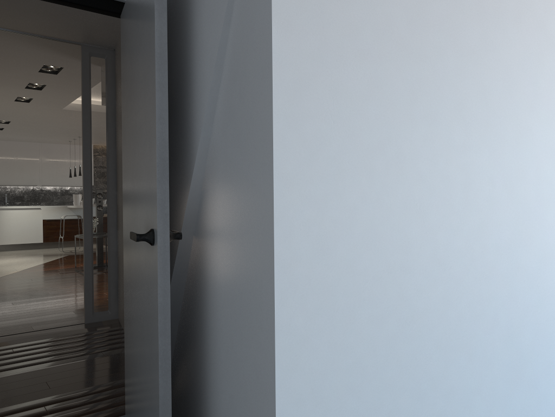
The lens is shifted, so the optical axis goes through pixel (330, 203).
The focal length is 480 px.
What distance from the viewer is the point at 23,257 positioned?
30.9 feet

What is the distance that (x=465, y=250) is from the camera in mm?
1533

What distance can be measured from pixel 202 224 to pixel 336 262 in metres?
0.70

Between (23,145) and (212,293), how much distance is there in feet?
38.5

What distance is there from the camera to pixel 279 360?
3.92 feet

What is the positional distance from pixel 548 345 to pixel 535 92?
0.92 metres

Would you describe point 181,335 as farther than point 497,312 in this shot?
Yes

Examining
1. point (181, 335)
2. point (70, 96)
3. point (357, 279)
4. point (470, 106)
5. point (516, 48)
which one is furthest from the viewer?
point (70, 96)

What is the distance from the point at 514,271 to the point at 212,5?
1.34m

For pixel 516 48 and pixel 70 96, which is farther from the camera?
pixel 70 96

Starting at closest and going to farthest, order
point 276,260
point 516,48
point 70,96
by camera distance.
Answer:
point 276,260, point 516,48, point 70,96

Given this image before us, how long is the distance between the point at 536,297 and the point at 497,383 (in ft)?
1.11

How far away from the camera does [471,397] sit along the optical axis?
5.08 ft

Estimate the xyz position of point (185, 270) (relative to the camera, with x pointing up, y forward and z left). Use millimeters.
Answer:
(-277, 1992, 603)

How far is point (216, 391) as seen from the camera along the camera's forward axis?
165 cm

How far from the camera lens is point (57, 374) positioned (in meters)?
3.01

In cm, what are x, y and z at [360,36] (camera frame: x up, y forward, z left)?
(46, 132, -9)

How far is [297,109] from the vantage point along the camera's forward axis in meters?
1.22

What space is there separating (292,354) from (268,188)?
1.40 feet

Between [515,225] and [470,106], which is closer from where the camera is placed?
[470,106]

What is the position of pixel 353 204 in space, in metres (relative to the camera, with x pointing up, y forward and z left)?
(0.00, 1.31, -0.07)

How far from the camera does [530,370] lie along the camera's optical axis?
1701 millimetres

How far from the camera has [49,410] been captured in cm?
250
